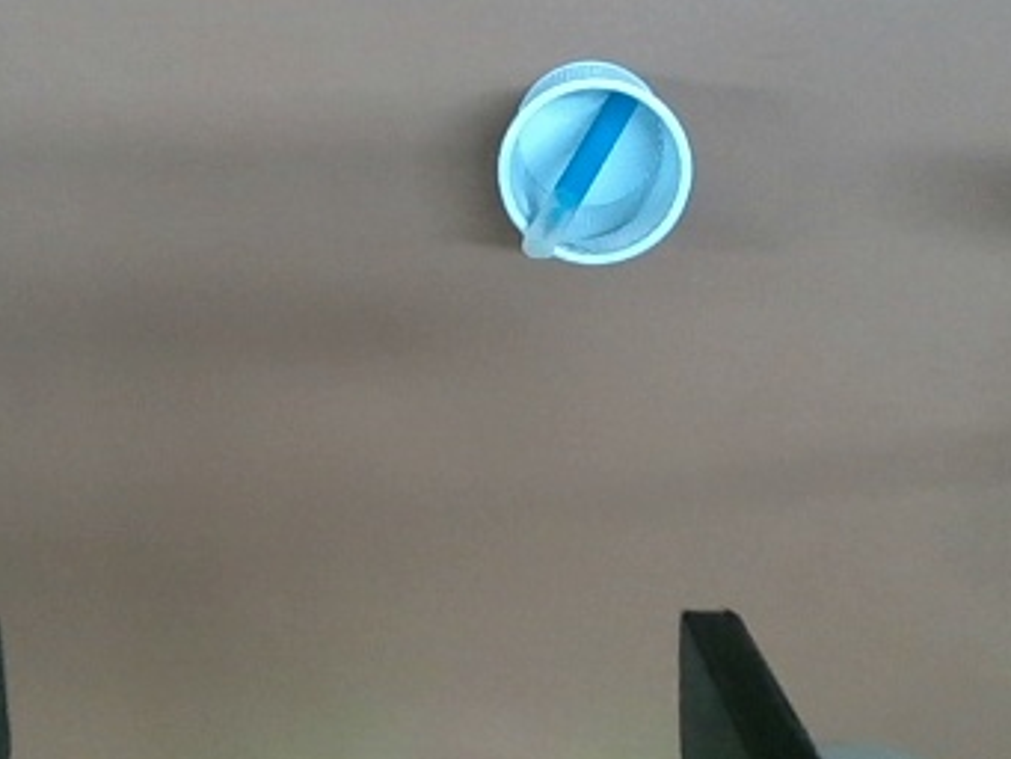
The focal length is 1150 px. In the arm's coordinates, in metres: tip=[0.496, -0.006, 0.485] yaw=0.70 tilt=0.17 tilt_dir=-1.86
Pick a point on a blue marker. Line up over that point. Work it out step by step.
Blue marker: pixel (585, 158)
Spot straight below the gripper: (506, 169)
Error right in the picture ≈ 0.037 m
Error up in the picture ≈ 0.000 m
Picture right, in the arm's axes = (cos(yaw), sin(yaw)) = (cos(0.70), sin(0.70)) = (0.765, 0.644)
Picture up, in the arm's axes = (-sin(yaw), cos(yaw)) = (-0.644, 0.765)
Move = error right × picture right + error up × picture up = 0.037 × (0.765, 0.644) + 0.000 × (-0.644, 0.765) = (0.028, 0.024) m
Target = tip + move = (0.496, -0.006) + (0.028, 0.024) = (0.524, 0.018) m
Length of the move = √(0.028² + 0.024²) = 0.037 m
Lined up already (within 0.02 m)? 0.037 ≥ 0.02, so no
